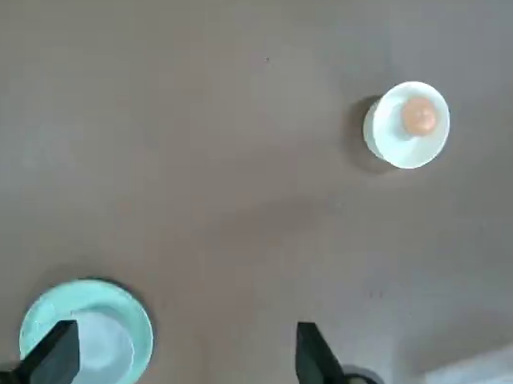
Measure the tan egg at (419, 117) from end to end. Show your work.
True span ≈ 5.6 cm
Endpoints: (419, 96), (419, 135)
Span in the image = 135 - 96 = 39 px
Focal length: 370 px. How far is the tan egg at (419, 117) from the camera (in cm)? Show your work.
Depth = focal length * true span / span in the image = 370 * 5.6 / 39 = 53.1 cm
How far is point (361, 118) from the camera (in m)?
0.55
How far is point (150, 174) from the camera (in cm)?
52.6
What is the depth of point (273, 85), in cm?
52.9
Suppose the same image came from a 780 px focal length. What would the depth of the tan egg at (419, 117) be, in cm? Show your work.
Depth = focal length * true span / span in the image = 780 * 5.6 / 39 = 112.0 cm
